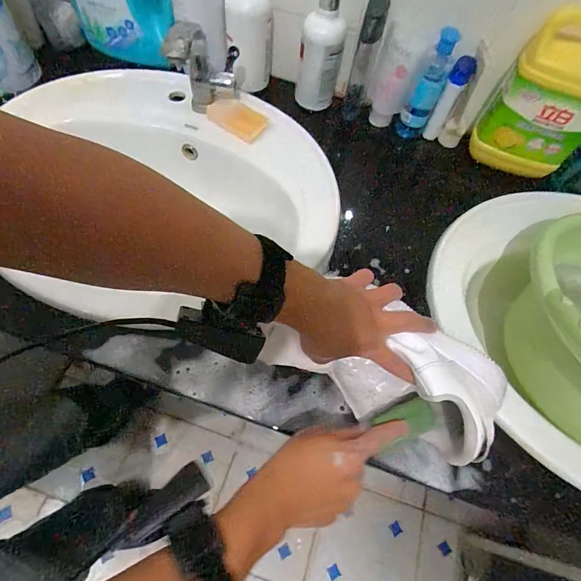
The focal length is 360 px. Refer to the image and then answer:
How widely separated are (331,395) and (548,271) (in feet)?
0.95

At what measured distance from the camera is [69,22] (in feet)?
2.03

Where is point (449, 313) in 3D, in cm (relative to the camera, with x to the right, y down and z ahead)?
(22.9, 3.3, 51.8)

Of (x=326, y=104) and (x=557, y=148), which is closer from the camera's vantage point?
(x=557, y=148)

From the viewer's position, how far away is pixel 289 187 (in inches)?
22.04

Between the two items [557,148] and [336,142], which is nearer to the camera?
[557,148]

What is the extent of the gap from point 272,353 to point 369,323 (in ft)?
0.41

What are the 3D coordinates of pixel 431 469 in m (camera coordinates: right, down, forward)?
(0.159, 0.202, 0.405)

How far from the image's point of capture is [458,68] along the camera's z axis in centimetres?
54.0

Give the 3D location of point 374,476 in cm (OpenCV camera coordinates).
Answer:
(25.4, 56.5, 108.9)

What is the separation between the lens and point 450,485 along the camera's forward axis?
0.40 meters

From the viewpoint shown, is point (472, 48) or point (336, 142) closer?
point (472, 48)

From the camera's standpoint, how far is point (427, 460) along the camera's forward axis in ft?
1.34

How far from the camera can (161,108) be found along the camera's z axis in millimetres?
597

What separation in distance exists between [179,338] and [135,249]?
23.4 cm

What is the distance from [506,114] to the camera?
522 millimetres

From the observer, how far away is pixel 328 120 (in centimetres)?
65.4

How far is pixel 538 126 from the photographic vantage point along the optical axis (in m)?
0.52

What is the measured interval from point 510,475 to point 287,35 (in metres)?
0.70

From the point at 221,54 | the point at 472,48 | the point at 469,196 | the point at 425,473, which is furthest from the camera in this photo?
the point at 469,196

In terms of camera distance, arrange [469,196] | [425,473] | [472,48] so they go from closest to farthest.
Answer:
[425,473], [472,48], [469,196]

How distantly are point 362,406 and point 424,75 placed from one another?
19.14 inches

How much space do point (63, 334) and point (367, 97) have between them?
58.2cm
